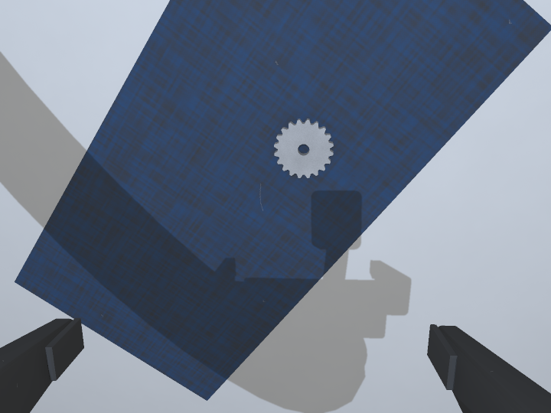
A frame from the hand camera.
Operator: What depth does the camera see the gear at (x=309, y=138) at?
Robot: 14.9 inches.
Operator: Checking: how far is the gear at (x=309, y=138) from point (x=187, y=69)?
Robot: 5.0 inches.
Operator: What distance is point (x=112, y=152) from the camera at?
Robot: 16.1 inches.
